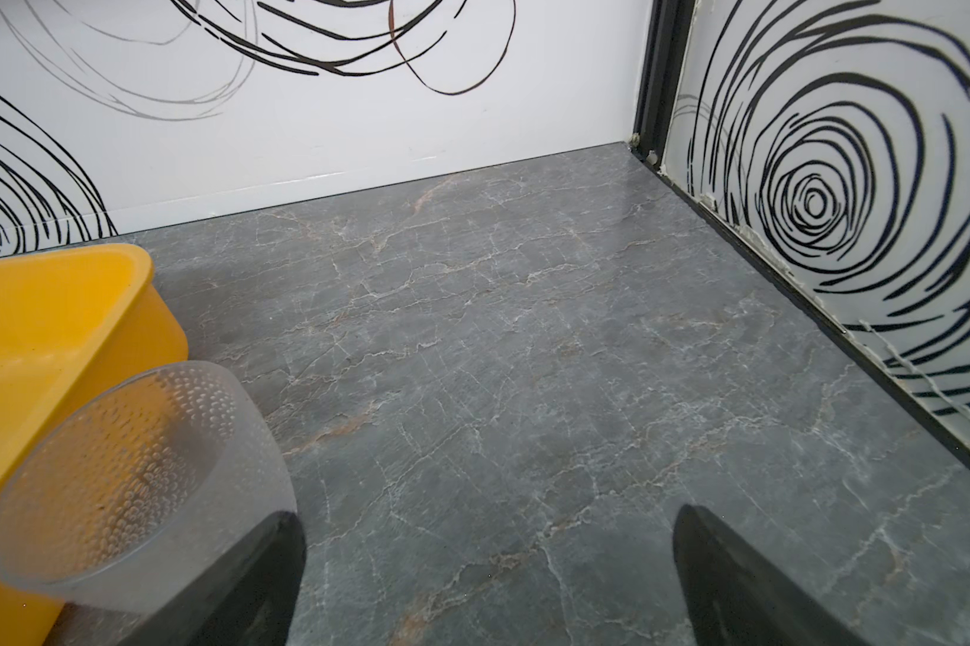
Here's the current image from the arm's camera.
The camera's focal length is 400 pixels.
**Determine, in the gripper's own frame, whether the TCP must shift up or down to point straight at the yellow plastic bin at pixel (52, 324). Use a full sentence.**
To aim directly at the yellow plastic bin at pixel (52, 324), the end effector must shift, in its own frame, down.

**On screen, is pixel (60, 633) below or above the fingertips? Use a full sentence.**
Pixel (60, 633) appears below the fingertips in the photo.

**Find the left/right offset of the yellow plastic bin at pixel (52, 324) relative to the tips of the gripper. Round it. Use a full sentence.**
The side offset from the fingertips to the yellow plastic bin works out to 28 centimeters to the left.

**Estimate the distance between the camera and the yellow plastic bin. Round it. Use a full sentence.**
The yellow plastic bin appears at a camera distance of 26 centimeters.

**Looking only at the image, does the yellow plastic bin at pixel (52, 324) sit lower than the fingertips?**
No.

